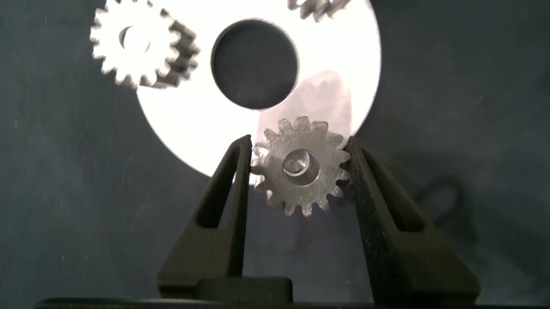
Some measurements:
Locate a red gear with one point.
Not in frame

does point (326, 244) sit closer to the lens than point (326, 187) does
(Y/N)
N

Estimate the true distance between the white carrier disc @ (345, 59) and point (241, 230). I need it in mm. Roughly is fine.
117 millimetres

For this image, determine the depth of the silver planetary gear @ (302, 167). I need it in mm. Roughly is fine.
121 millimetres

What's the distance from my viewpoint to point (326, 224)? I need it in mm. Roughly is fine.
180 millimetres

